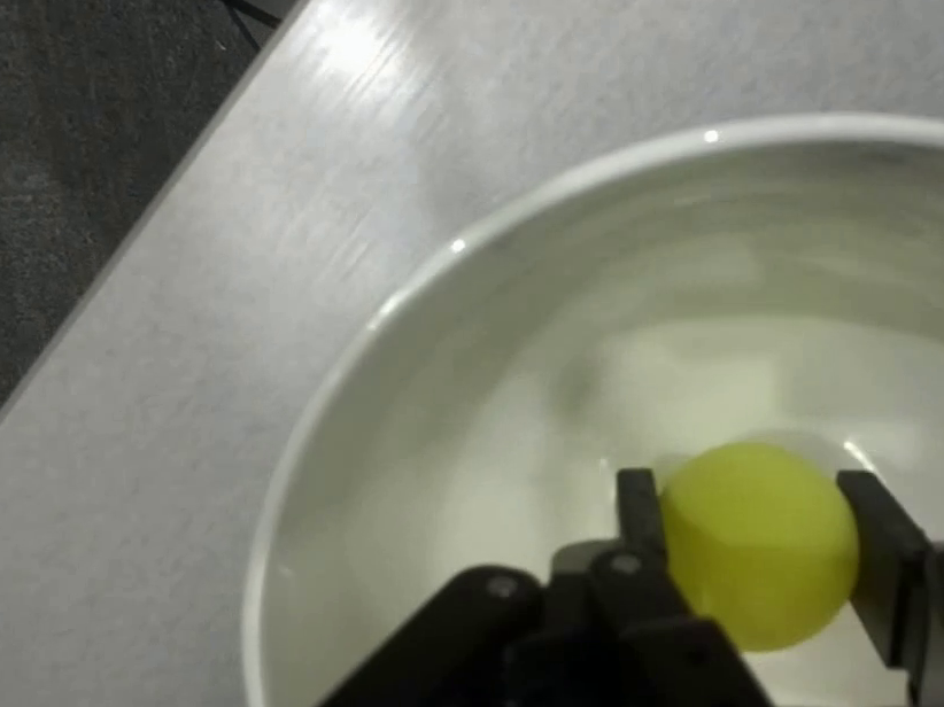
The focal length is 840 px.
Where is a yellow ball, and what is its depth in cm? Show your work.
Pixel: (758, 514)
Opposite edges: (702, 453), (819, 629)
Span in the image = √((819 - 702)² + (629 - 453)²) = 211 px
Real span ≈ 3.9 cm
Distance from the camera = focal length · real span / span in the image = 840 · 3.9 / 211 = 15.5 cm
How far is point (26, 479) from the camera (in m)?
0.216
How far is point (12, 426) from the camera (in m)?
0.212
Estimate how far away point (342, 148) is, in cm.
18.8
